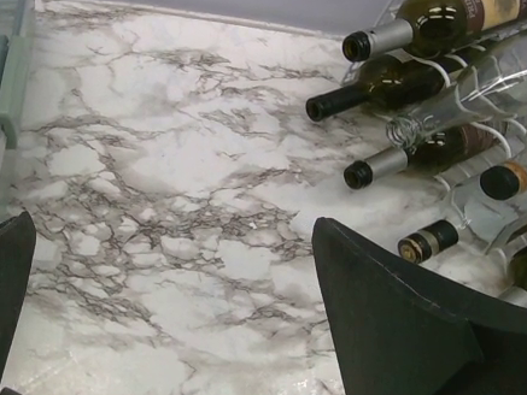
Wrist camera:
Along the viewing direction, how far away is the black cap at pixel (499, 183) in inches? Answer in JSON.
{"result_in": 15.2}
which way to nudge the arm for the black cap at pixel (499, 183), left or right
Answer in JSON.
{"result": "right"}
